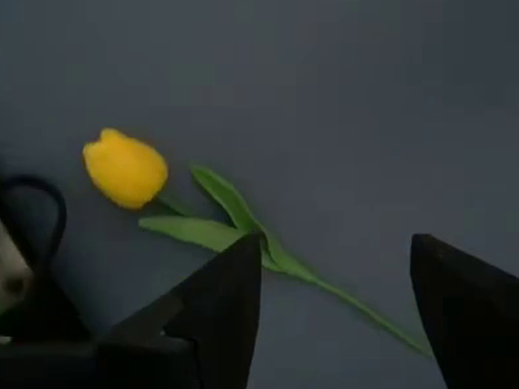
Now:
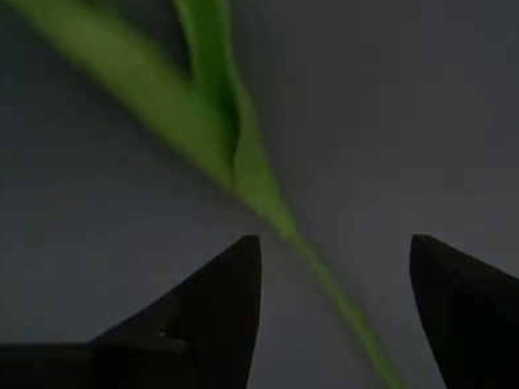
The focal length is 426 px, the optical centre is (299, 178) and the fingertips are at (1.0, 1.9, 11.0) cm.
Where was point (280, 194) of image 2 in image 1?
[299, 262]
